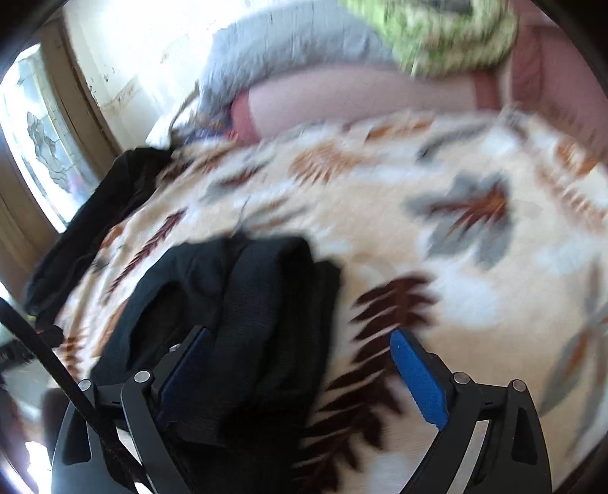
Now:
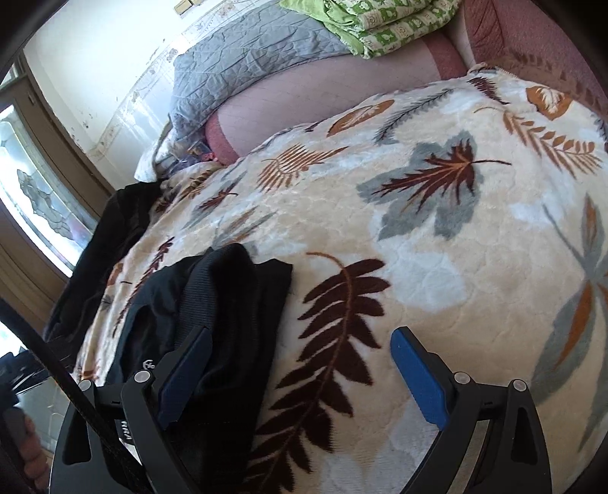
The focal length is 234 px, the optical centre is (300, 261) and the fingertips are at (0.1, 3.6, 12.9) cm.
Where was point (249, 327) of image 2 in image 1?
[308, 325]
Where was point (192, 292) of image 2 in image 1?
[246, 279]
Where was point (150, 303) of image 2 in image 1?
[183, 279]
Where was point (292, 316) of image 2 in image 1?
[342, 319]
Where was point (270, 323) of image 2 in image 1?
[326, 323]
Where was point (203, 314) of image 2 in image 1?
[262, 304]
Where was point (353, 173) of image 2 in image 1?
[397, 185]
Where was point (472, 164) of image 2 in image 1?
[508, 205]
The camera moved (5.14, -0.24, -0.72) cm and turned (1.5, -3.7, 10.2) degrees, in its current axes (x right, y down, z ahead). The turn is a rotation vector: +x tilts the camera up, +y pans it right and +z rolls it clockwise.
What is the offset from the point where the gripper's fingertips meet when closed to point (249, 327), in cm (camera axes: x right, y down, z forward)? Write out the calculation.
In image 1: (308, 325)
Lens distortion: small
Without the rotation = (308, 325) rotated by (-1.5, 3.7, -10.2) degrees = (335, 328)
Parallax in x = 335 - 249 = 86 px
Pixels from centre = 335 - 300 = 35 px
Depth = (focal length · move right - pixels from centre · move ahead) / parallax = (234 · 5.14 - 35 · (-0.72)) / 86 = (1202.76 - (-25.2)) / 86 = 1227.96 / 86 = 14.3 cm
Right of the camera ≈ -3.3 cm
Down from the camera ≈ 4.2 cm
From the fingertips = (right, down, depth) - fingertips = (-3.3, 4.2, 14.3) - (0.1, 3.6, 12.9) = (-3.4, 0.6, 1.4) cm
Between the fingers? maybe
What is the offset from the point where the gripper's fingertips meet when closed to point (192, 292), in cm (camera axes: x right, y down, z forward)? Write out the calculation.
In image 1: (246, 279)
Lens distortion: too large to triangulate
Depth by eye ≈ 14.6 cm
Right of the camera ≈ -7.4 cm
Down from the camera ≈ 2.1 cm
From the fingertips = (right, down, depth) - fingertips = (-7.4, 2.1, 14.6) - (0.1, 3.6, 12.9) = (-7.5, -1.5, 1.7) cm
Between the fingers? no
